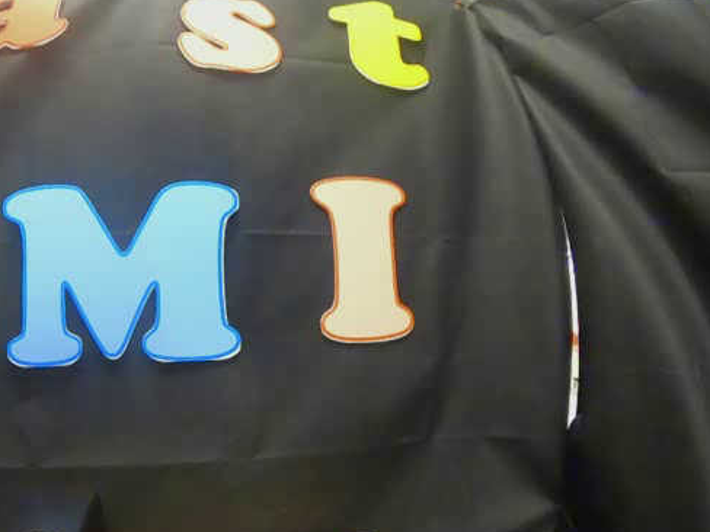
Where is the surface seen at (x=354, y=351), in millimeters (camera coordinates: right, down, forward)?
(1, 145, 706)

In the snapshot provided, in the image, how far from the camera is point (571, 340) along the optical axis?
0.79m

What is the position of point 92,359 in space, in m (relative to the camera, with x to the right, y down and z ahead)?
(-0.354, 0.139, 0.546)

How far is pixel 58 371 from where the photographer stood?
1.714 ft

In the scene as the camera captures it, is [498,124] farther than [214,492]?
Yes

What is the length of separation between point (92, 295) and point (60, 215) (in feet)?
0.47

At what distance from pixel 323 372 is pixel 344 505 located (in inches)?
9.87

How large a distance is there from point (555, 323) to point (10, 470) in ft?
3.08

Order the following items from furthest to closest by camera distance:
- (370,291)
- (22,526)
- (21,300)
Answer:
(370,291) > (21,300) > (22,526)

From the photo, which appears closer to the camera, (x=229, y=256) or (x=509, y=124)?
(x=229, y=256)

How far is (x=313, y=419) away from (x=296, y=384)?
6.8 centimetres

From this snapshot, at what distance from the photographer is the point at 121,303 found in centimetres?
57.6

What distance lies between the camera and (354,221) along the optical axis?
74.2 cm

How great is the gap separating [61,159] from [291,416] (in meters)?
0.56

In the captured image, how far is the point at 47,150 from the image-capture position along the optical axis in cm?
56.7

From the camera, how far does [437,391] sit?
754 mm

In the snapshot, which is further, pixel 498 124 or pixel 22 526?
pixel 498 124

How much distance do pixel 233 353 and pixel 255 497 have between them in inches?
10.01

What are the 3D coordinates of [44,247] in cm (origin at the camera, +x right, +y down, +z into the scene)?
(-41.9, -4.7, 54.3)

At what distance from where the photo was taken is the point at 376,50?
842 millimetres

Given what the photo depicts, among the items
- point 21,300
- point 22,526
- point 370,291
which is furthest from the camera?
point 370,291

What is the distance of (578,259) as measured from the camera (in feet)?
2.50

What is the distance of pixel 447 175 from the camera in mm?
826
